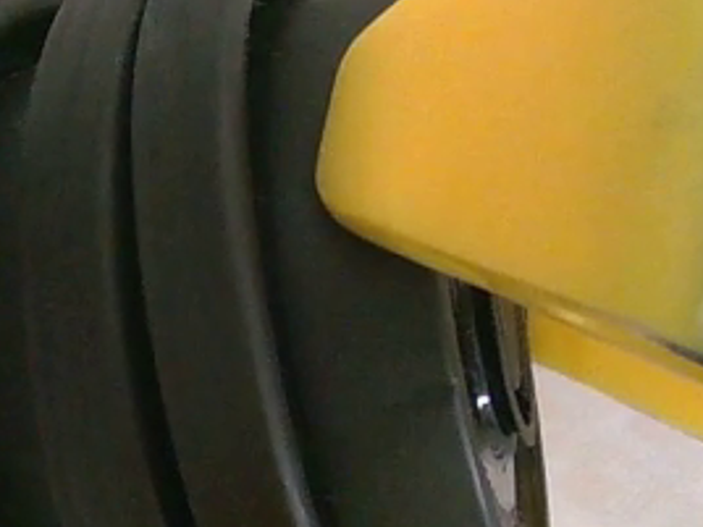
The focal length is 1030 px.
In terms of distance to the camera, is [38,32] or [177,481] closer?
[177,481]

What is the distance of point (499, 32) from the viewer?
0.074 metres

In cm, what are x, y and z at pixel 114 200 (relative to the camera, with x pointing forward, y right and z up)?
(8.7, -2.0, 0.5)

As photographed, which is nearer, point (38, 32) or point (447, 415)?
point (447, 415)

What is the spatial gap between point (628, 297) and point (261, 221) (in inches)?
1.52

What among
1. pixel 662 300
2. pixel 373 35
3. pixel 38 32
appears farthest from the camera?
pixel 38 32

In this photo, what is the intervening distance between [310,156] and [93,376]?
27 mm

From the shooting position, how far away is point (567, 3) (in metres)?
0.069

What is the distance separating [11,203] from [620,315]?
56 millimetres

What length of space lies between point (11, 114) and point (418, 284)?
0.043 m

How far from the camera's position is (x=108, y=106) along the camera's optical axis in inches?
3.55

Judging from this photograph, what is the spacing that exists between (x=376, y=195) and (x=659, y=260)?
0.091 feet

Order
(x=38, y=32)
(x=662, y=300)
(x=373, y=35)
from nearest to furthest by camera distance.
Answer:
(x=662, y=300)
(x=373, y=35)
(x=38, y=32)

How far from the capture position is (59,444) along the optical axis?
0.087 m

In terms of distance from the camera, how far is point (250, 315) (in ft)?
0.275

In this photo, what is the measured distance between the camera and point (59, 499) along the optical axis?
0.087 m

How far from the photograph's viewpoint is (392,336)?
89mm

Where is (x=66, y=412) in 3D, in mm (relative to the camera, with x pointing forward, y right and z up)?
(86, -25, -13)

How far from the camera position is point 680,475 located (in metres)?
0.496

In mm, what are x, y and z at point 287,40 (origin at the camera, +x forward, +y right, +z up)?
(97, -6, 20)

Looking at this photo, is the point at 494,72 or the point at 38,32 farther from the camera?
the point at 38,32

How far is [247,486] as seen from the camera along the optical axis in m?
0.085
